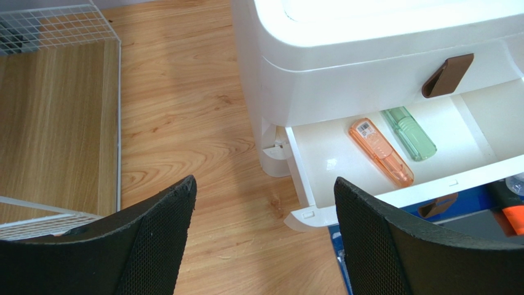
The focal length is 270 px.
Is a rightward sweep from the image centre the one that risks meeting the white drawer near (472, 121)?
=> Yes.
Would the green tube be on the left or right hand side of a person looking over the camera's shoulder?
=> Right.
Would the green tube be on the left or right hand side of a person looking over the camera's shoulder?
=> Right.
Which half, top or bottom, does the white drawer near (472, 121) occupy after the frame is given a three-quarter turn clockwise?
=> Top.
